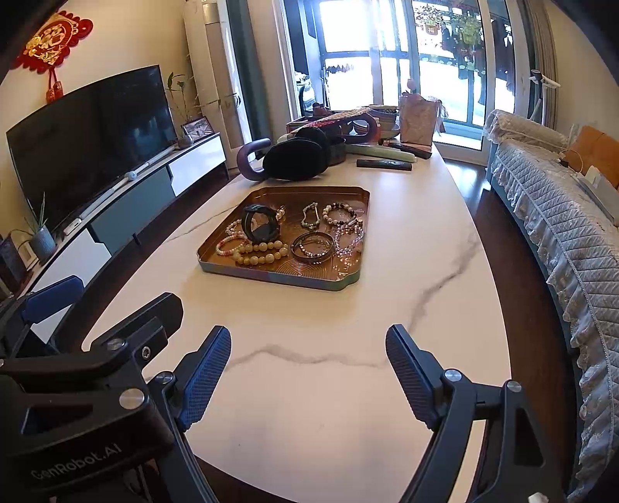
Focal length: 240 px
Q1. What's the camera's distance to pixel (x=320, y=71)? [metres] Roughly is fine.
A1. 2.59 metres

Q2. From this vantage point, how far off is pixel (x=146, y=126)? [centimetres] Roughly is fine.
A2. 104 centimetres

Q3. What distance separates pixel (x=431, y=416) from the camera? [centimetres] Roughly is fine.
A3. 6 centimetres

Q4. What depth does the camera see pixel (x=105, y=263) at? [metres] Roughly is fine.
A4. 0.87 metres

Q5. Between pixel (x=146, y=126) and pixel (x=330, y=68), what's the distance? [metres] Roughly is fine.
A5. 2.90 metres

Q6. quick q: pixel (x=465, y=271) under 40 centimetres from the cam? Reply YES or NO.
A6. YES

